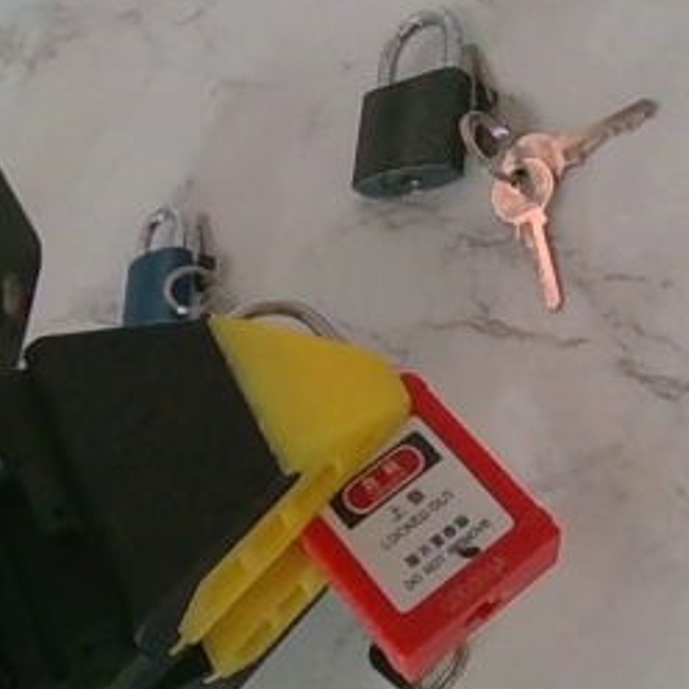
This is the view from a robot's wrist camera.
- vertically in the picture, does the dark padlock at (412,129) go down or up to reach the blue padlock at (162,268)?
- Down.
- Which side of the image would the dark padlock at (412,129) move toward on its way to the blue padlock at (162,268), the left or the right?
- Left.
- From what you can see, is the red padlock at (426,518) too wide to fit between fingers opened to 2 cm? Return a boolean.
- True
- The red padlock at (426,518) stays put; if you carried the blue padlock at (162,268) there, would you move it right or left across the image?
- Right.
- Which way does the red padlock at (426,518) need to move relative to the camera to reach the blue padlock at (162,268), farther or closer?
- Farther.
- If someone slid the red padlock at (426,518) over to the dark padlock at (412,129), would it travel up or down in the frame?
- Up.
